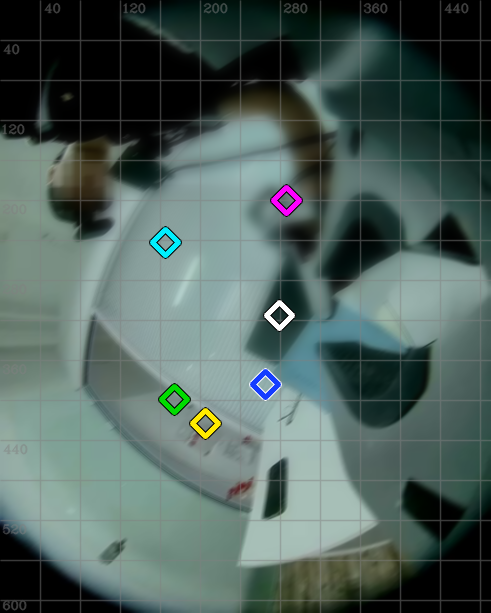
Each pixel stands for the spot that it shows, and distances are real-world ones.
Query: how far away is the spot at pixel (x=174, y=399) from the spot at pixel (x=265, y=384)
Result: 198.0 cm
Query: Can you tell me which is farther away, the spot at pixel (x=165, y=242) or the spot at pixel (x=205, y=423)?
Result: the spot at pixel (x=205, y=423)
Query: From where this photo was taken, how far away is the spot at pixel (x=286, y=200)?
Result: 14.5 cm
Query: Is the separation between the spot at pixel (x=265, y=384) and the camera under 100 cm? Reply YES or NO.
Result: YES
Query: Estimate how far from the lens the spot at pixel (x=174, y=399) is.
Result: 186.1 cm
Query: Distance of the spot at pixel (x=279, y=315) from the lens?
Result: 60.4 cm
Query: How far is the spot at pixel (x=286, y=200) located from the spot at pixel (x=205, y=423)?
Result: 218.8 cm
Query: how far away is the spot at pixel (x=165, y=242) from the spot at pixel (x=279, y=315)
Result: 84.1 cm
